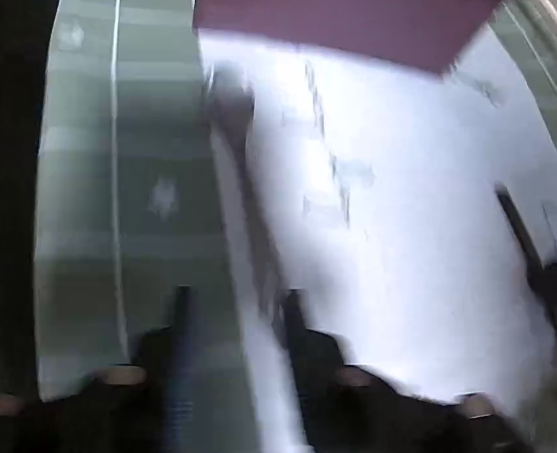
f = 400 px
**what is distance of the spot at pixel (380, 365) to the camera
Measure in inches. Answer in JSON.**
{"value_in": 6.9}

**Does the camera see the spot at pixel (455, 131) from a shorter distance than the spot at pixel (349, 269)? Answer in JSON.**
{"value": false}

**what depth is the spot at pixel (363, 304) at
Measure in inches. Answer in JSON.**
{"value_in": 7.3}

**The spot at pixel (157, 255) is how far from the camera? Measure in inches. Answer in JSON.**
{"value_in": 6.4}

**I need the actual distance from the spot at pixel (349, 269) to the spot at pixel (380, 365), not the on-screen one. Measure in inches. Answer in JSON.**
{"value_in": 1.9}

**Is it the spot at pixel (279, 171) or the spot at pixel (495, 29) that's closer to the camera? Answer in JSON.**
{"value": "spot at pixel (279, 171)"}

